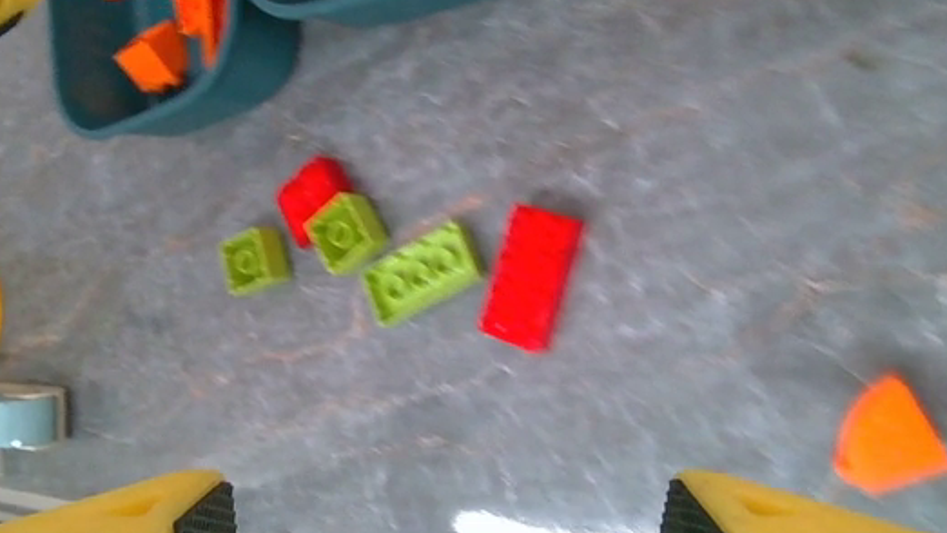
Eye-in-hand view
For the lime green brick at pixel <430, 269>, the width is 3.5 cm.
